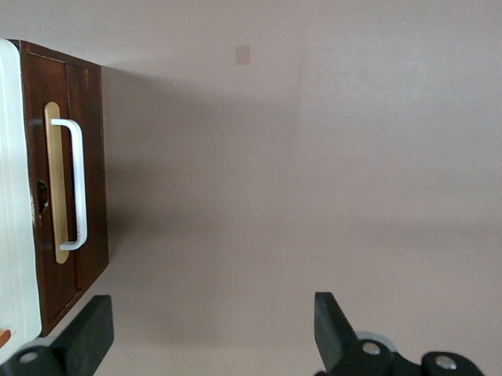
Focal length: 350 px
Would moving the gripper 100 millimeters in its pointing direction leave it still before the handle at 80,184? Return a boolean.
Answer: true
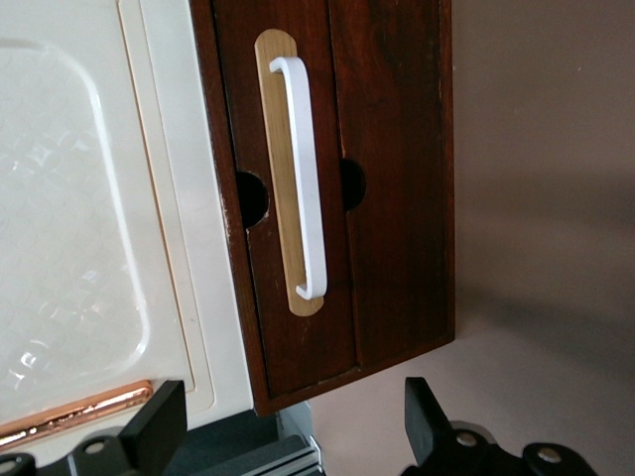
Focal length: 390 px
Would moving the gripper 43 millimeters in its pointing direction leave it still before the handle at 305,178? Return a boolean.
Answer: true
